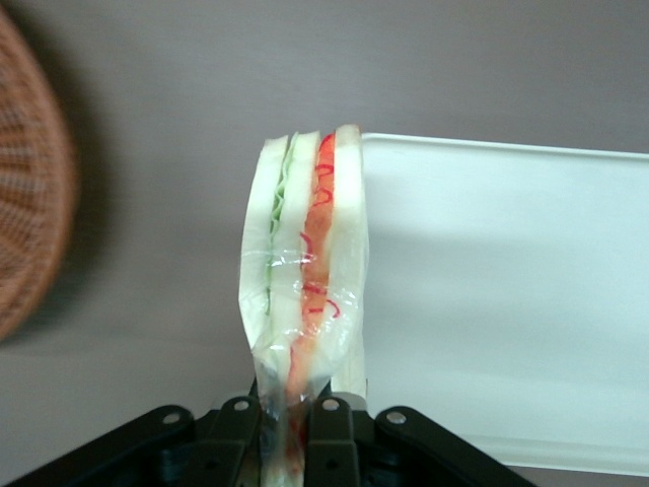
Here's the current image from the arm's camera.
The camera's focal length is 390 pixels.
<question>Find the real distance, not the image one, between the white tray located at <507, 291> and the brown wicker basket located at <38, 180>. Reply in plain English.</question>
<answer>Roughly 36.5 centimeters in a straight line.</answer>
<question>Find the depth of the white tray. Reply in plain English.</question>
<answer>Around 31.1 centimeters.</answer>
